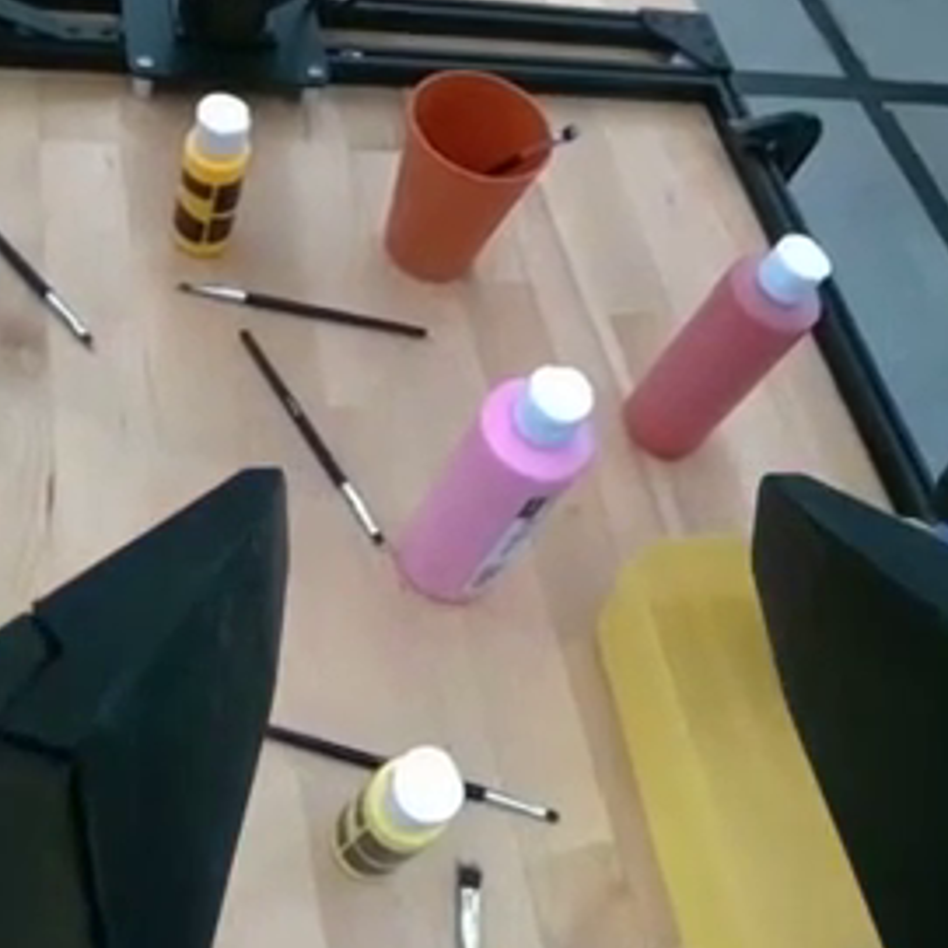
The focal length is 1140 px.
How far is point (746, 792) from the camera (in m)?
0.551
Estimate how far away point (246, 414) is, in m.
0.596
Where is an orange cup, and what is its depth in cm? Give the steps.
Pixel: (477, 124)
Edge pixels: (453, 277), (486, 74)
Size in the image = sqrt((486 - 453)^2 + (277 - 74)^2) = 206 px
Real size ≈ 11.9 cm
Distance = focal length * real size / size in the image = 1140 * 11.9 / 206 = 65.9 cm
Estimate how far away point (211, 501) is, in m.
0.097
